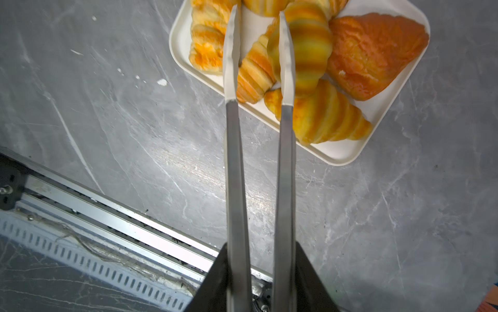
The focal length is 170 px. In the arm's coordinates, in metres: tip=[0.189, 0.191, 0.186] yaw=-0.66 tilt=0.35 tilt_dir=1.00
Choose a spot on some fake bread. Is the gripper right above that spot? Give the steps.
Fake bread: at (323, 116)
Where the gripper would land: (262, 171)
Error right in the image ~ 0.073 m
Error up in the image ~ 0.074 m
Image right, in the arm's axes = (cos(yaw), sin(yaw)) = (cos(-0.66), sin(-0.66)) = (0.790, -0.613)
Image up, in the arm's axes = (-sin(yaw), cos(yaw)) = (0.613, 0.790)
Move = error right * image right + error up * image up = 0.073 * (0.790, -0.613) + 0.074 * (0.613, 0.790) = (0.103, 0.014) m
Target = tip + move = (0.189, 0.191) + (0.103, 0.014) = (0.292, 0.205) m
Distance to move = sqrt(0.103**2 + 0.014**2) = 0.104 m
Lined up (within 0.02 m)? 0.104 >= 0.02, so no
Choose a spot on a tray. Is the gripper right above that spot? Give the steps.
Tray: at (343, 154)
Where the gripper would land: (262, 171)
Error right in the image ~ 0.121 m
Error up in the image ~ 0.025 m
Image right, in the arm's axes = (cos(yaw), sin(yaw)) = (cos(-0.66), sin(-0.66)) = (0.790, -0.613)
Image up, in the arm's axes = (-sin(yaw), cos(yaw)) = (0.613, 0.790)
Move = error right * image right + error up * image up = 0.121 * (0.790, -0.613) + 0.025 * (0.613, 0.790) = (0.111, -0.054) m
Target = tip + move = (0.189, 0.191) + (0.111, -0.054) = (0.300, 0.137) m
Distance to move = sqrt(0.111**2 + (-0.054)**2) = 0.123 m
Lined up (within 0.02 m)? 0.123 >= 0.02, so no
